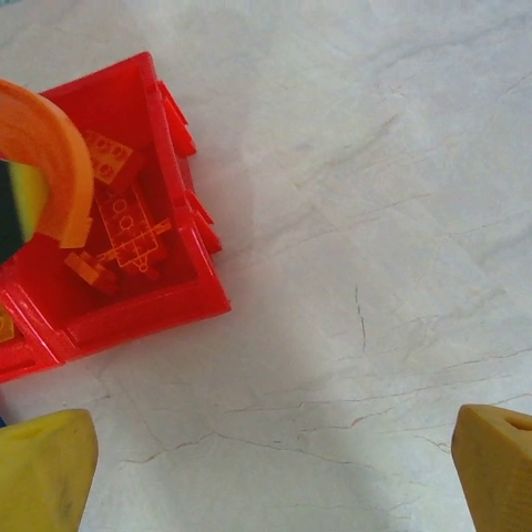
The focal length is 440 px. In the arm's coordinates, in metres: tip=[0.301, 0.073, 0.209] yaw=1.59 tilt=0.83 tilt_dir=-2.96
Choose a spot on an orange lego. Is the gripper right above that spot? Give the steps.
Orange lego: at (29, 128)
Spot straight below the gripper: (327, 428)
Offset right in the image ~ -0.126 m
Offset up in the image ~ 0.137 m
Image right, in the arm's axes = (cos(yaw), sin(yaw)) = (cos(1.59), sin(1.59)) = (-0.019, 1.000)
Image up, in the arm's axes = (-sin(yaw), cos(yaw)) = (-1.000, -0.019)
Move = offset right * image right + offset up * image up = -0.126 * (-0.019, 1.000) + 0.137 * (-1.000, -0.019) = (-0.135, -0.129) m
New position = tip + move = (0.301, 0.073) + (-0.135, -0.129) = (0.166, -0.056) m
Distance to move = sqrt((-0.135)**2 + (-0.129)**2) = 0.187 m
Lined up (within 0.02 m)? 0.187 >= 0.02, so no
